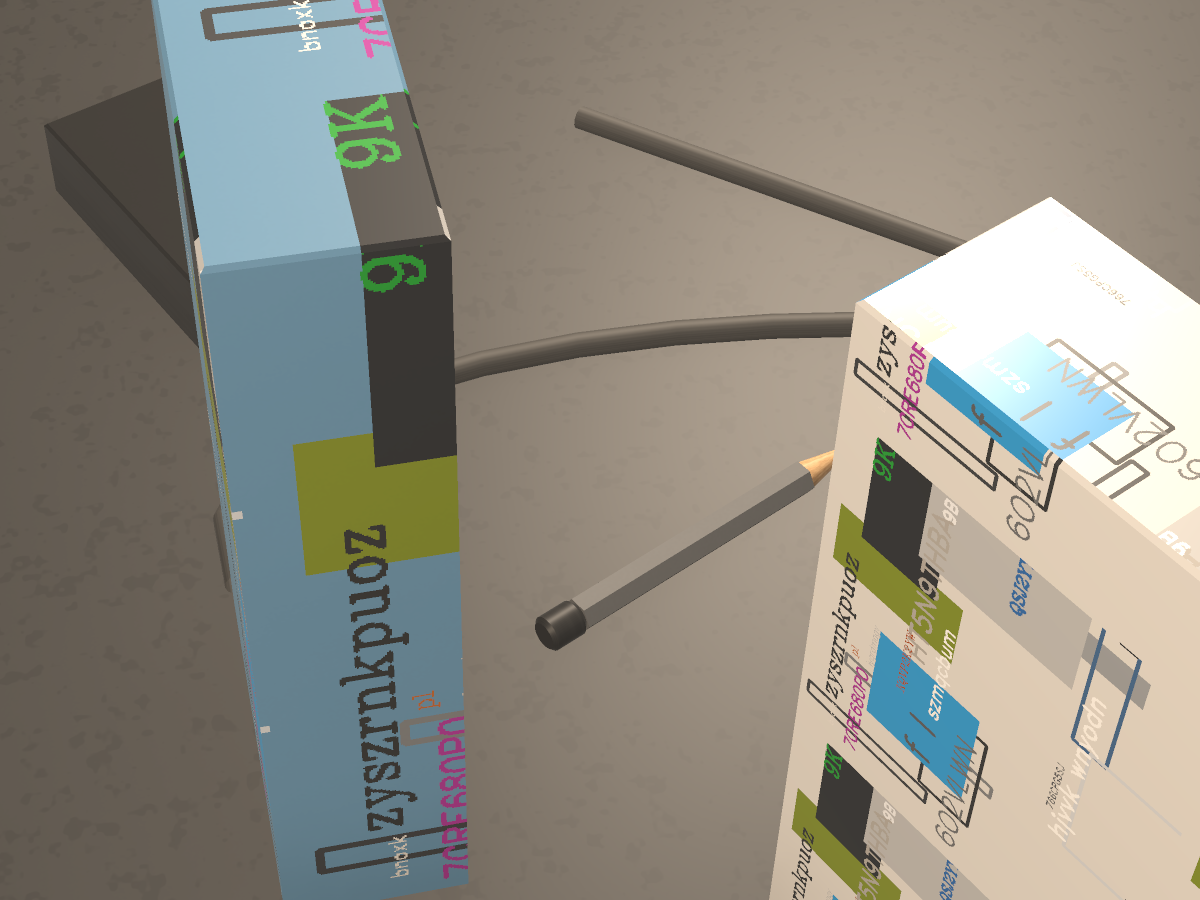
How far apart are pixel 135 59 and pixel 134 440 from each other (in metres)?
0.151

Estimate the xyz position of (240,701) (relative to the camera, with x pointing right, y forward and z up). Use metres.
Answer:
(-0.077, 0.495, -0.054)

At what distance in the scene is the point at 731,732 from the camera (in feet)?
1.615

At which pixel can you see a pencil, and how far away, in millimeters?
(679,552), 517 millimeters

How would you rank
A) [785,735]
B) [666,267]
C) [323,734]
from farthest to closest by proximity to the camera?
1. [666,267]
2. [785,735]
3. [323,734]

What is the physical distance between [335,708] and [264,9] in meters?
0.124

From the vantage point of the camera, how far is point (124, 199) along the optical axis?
572 millimetres

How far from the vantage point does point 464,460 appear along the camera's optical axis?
1.790ft

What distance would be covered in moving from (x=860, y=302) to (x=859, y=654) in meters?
0.073

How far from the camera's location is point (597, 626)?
0.512 m

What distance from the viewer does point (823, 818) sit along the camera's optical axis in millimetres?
426

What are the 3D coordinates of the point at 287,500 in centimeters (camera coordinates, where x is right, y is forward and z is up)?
(-5.0, 37.1, -0.8)

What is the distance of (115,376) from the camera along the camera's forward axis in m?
0.562

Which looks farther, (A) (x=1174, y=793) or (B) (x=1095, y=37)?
(B) (x=1095, y=37)

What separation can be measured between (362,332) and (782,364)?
0.237m

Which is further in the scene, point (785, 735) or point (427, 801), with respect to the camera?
point (785, 735)

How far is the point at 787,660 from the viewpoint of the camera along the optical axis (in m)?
0.506

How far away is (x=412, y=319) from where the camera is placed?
349 millimetres
